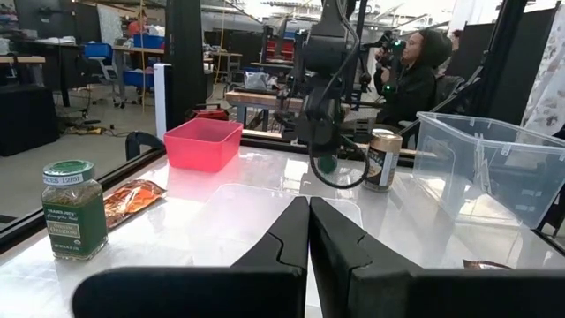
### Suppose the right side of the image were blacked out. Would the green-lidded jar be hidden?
no

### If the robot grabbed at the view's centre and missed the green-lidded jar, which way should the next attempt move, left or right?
left

